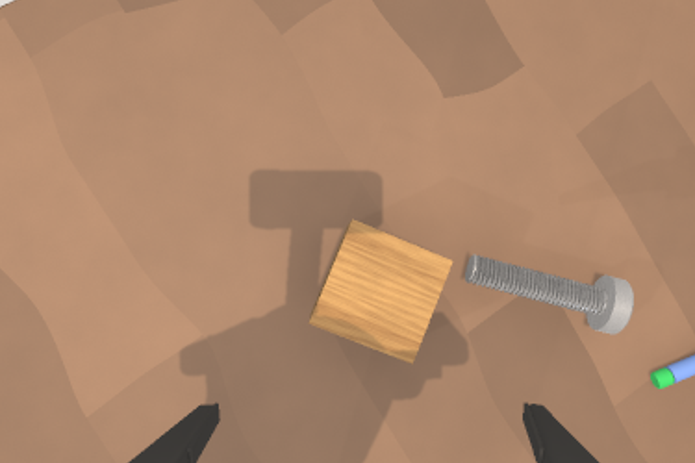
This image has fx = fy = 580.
Test item: indicate whether the bolt seen at (597, 300) is located left or right of the gripper.
Right.

How far forward must the end effector still travel before its fingertips draw even with the block seen at (380, 291)?
0.102 metres.

Along the direction of approach, how far does the bolt seen at (597, 300) lie ahead of the tips?
0.143 metres.

